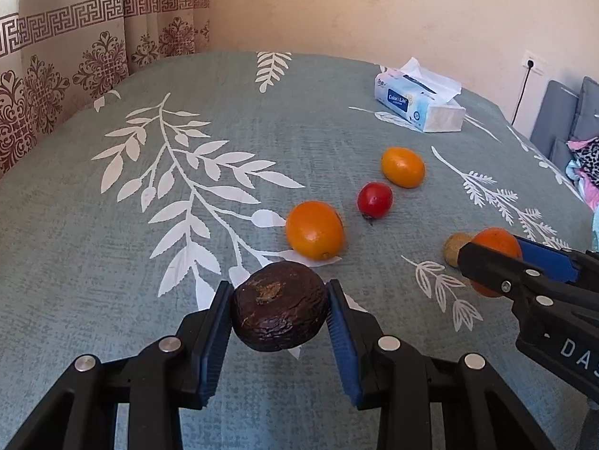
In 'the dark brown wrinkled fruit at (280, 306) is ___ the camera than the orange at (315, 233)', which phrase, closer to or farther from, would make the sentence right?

closer to

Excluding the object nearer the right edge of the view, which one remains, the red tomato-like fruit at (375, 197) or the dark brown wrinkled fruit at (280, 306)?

the dark brown wrinkled fruit

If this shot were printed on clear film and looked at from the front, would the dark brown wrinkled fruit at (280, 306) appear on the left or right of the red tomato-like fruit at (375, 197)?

left

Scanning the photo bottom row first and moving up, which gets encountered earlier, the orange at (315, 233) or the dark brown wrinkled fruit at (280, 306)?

the dark brown wrinkled fruit

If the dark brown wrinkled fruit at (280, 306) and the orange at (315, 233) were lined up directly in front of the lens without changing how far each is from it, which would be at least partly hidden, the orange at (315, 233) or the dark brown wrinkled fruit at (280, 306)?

the orange

